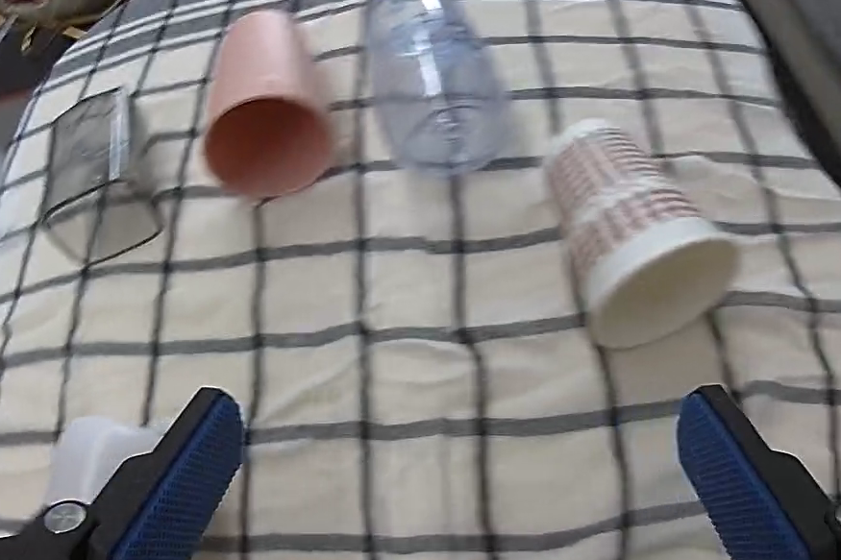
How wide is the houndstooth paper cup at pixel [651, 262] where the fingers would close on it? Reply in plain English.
To grasp the houndstooth paper cup at pixel [651, 262], the gripper must open about 5.8 centimetres.
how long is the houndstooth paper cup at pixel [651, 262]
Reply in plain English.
The true length of the houndstooth paper cup at pixel [651, 262], not its pixel size, is 9.9 centimetres.
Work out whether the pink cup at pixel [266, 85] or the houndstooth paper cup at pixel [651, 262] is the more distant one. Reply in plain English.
Of the pink cup at pixel [266, 85] and the houndstooth paper cup at pixel [651, 262], the one sitting further away is the pink cup.
